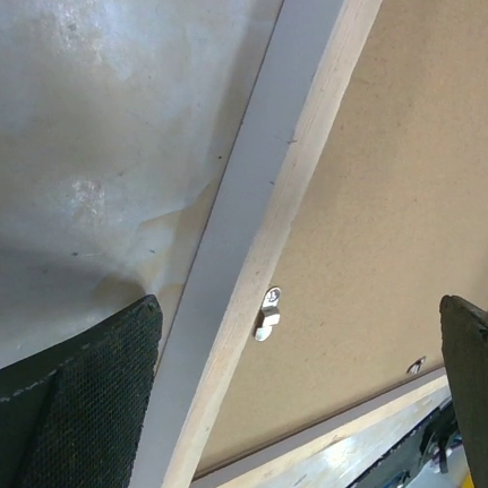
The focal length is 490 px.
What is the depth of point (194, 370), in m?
0.156
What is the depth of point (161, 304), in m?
0.158
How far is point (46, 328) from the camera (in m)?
0.132
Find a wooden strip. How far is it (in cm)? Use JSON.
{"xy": [331, 5], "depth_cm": 12.6}
